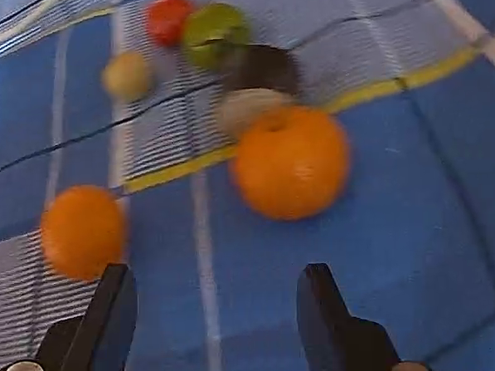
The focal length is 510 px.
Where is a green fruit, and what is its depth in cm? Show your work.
Pixel: (215, 31)
Edge pixels: (186, 55), (240, 11)
Size in pixels = sqrt((240 - 186)**2 + (55 - 11)**2) = 70 px
True size ~ 3.3 cm
Distance = focal length * true size / size in pixels = 510 * 3.3 / 70 = 24.0 cm
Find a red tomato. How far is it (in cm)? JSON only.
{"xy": [164, 19], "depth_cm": 26.9}
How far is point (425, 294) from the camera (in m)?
0.140
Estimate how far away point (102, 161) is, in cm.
24.3
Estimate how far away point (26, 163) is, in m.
0.266
